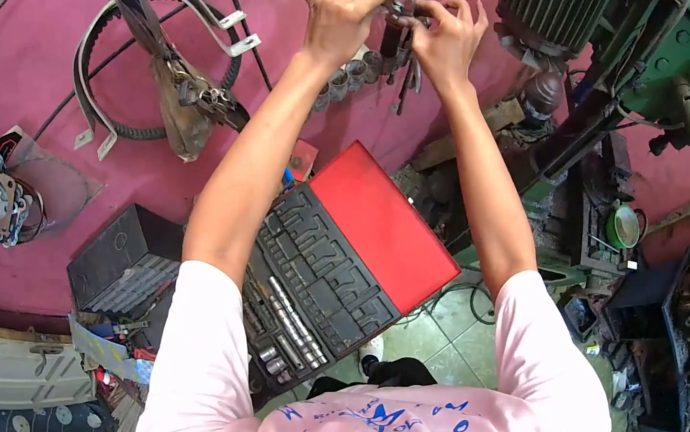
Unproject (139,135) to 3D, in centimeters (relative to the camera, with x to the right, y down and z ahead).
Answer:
(-34.3, -12.4, 39.0)

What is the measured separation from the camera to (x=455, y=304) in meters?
1.308

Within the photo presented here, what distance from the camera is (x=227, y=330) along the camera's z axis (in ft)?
0.776

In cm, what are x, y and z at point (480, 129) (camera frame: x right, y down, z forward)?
(17.1, -10.7, 33.3)

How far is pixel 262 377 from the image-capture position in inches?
22.76

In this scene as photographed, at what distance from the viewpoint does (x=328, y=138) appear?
33.84 inches

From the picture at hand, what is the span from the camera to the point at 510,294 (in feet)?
0.944

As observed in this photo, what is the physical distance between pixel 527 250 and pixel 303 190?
497 mm

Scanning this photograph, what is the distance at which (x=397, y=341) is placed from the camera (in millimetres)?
1310

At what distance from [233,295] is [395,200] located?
1.483 feet

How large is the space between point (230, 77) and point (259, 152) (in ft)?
0.772

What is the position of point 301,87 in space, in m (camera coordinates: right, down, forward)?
(-0.050, -0.143, 0.307)

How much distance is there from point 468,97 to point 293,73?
0.220m

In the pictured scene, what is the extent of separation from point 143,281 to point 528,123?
2.040m

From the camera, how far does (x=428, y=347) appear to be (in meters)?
1.279

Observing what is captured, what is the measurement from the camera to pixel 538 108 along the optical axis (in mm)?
1368

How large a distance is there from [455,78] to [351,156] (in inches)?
14.83

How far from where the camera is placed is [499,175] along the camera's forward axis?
32.3 centimetres
